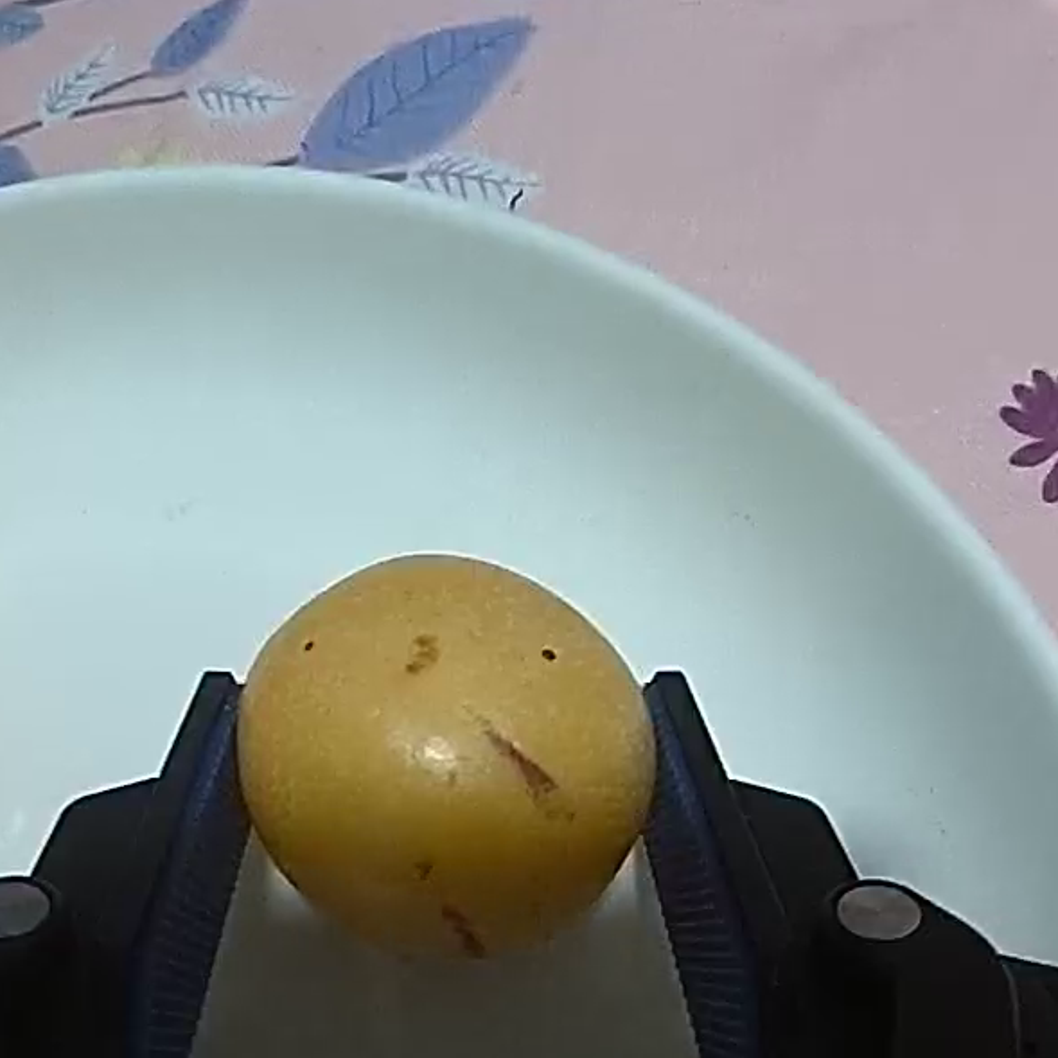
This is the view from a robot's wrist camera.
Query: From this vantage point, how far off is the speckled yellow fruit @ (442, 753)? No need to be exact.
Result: It's about 10 cm away.
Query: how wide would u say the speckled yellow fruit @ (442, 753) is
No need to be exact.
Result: It measures about 4 cm.
